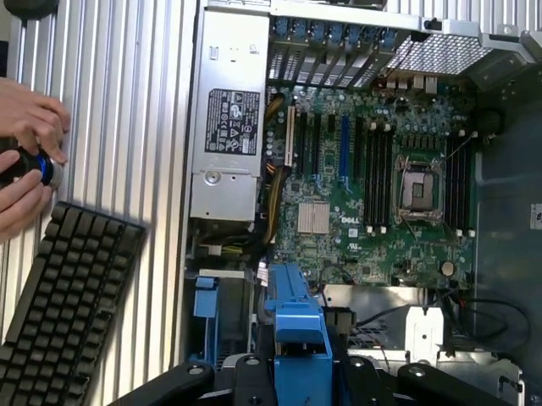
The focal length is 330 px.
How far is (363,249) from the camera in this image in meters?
0.48

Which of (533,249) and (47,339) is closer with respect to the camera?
(533,249)

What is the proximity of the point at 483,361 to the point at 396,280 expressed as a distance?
13.6cm

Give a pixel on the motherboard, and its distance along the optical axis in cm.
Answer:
[381,185], 48.8 cm

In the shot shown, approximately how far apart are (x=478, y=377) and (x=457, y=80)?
0.40m

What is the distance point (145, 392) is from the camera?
83 mm

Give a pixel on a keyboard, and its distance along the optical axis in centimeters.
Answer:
[63,305], 43.7 centimeters

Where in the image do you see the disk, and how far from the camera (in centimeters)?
[295, 325], 11.0 centimeters

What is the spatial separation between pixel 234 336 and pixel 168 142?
28.5 cm

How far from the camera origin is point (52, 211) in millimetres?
441

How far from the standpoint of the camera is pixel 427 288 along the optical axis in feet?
1.61

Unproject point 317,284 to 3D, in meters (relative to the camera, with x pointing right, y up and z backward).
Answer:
(0.066, -0.111, -0.475)

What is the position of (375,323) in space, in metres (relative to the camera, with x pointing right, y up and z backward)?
(0.152, -0.169, -0.481)

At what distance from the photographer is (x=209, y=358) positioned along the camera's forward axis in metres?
0.36

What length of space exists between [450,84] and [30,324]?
0.68 meters

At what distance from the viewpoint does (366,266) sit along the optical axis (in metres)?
0.48

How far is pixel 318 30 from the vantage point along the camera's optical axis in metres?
0.36

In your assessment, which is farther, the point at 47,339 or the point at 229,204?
the point at 47,339

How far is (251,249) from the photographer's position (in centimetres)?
40.4

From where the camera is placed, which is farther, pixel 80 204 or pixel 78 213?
pixel 80 204
